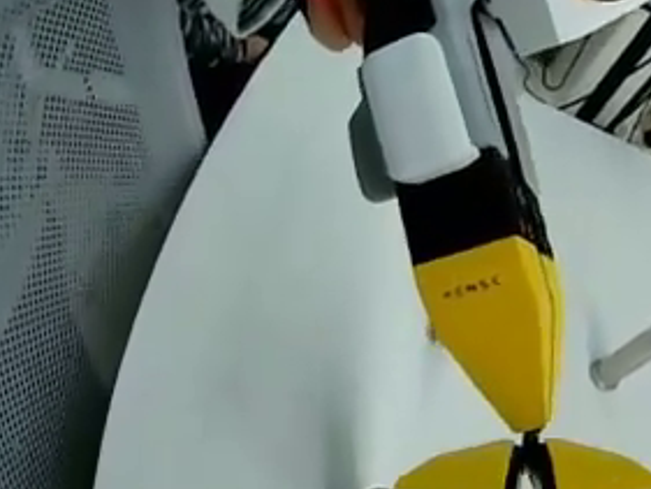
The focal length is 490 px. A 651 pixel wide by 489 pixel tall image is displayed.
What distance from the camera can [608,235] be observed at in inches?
15.65

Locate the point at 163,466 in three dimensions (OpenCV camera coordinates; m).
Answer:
(-0.087, 0.103, 0.213)

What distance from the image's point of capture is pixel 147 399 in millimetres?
231

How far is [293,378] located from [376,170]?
0.528 ft

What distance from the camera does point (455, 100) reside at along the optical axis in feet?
0.326

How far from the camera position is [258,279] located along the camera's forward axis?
289 millimetres

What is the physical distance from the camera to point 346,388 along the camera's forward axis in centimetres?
26.1

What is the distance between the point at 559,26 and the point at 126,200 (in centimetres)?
24.9

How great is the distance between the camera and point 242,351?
0.260m

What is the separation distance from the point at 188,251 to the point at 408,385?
0.149 meters

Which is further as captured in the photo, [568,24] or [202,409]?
[202,409]

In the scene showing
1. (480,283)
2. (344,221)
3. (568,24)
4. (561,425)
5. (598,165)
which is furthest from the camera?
(598,165)

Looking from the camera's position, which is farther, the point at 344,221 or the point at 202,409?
the point at 344,221

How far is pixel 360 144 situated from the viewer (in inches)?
5.18

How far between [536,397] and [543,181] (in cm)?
36.9

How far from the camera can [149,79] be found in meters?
0.279

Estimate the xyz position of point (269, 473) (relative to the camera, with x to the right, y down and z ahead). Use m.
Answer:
(-0.035, 0.110, 0.224)

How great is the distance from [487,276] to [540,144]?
1.365 ft

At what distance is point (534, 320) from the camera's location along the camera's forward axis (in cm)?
9.7

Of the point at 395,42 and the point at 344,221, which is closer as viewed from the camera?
the point at 395,42

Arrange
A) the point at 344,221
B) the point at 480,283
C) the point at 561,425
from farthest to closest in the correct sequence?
the point at 344,221
the point at 561,425
the point at 480,283

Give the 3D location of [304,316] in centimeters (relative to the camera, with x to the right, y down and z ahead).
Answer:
(-1.3, 4.1, 28.2)

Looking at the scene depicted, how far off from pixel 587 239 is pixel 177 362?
34.3 centimetres
